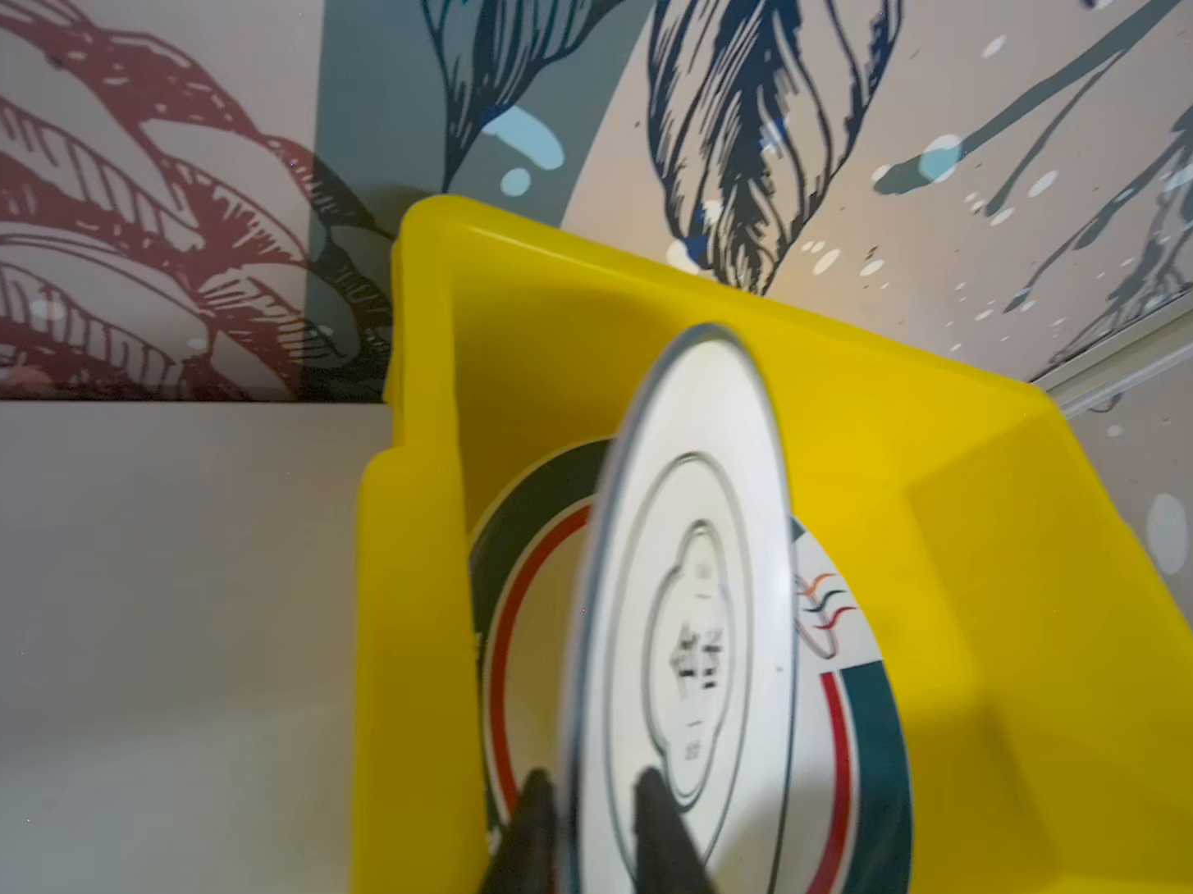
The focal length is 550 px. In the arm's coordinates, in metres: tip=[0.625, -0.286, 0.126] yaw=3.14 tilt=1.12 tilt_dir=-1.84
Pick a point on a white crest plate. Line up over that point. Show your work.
White crest plate: at (692, 597)
Spot straight below the gripper: (590, 793)
Error right in the picture ~ 0.041 m
Error up in the picture ~ 0.047 m
Picture right, in the arm's axes = (cos(yaw), sin(yaw)) = (cos(3.14), sin(3.14)) = (-1.000, 0.002)
Picture up, in the arm's axes = (-sin(yaw), cos(yaw)) = (-0.002, -1.000)
Move = error right * picture right + error up * picture up = 0.041 * (-1.000, 0.002) + 0.047 * (-0.002, -1.000) = (-0.041, -0.047) m
Goal = tip + move = (0.625, -0.286) + (-0.041, -0.047) = (0.584, -0.333) m
Distance to move = sqrt((-0.041)**2 + (-0.047)**2) = 0.062 m
Already lined up (within 0.02 m)? 0.062 >= 0.02, so no
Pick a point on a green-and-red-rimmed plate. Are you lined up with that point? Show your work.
Green-and-red-rimmed plate: at (862, 768)
Spot straight below the gripper: (590, 793)
Error right in the picture ~ 0.159 m
Error up in the picture ~ 0.020 m
Picture right, in the arm's axes = (cos(yaw), sin(yaw)) = (cos(3.14), sin(3.14)) = (-1.000, 0.002)
Picture up, in the arm's axes = (-sin(yaw), cos(yaw)) = (-0.002, -1.000)
Move = error right * picture right + error up * picture up = 0.159 * (-1.000, 0.002) + 0.020 * (-0.002, -1.000) = (-0.159, -0.020) m
Goal = tip + move = (0.625, -0.286) + (-0.159, -0.020) = (0.466, -0.306) m
Distance to move = sqrt((-0.159)**2 + (-0.020)**2) = 0.160 m
Lined up (within 0.02 m)? 0.160 >= 0.02, so no
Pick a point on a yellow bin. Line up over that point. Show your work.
Yellow bin: at (1000, 546)
Spot straight below the gripper: (590, 793)
Error right in the picture ~ 0.300 m
Error up in the picture ~ 0.136 m
Picture right, in the arm's axes = (cos(yaw), sin(yaw)) = (cos(3.14), sin(3.14)) = (-1.000, 0.002)
Picture up, in the arm's axes = (-sin(yaw), cos(yaw)) = (-0.002, -1.000)
Move = error right * picture right + error up * picture up = 0.300 * (-1.000, 0.002) + 0.136 * (-0.002, -1.000) = (-0.300, -0.135) m
Goal = tip + move = (0.625, -0.286) + (-0.300, -0.135) = (0.325, -0.421) m
Distance to move = sqrt((-0.300)**2 + (-0.135)**2) = 0.329 m
Already lined up (within 0.02 m)? 0.329 >= 0.02, so no
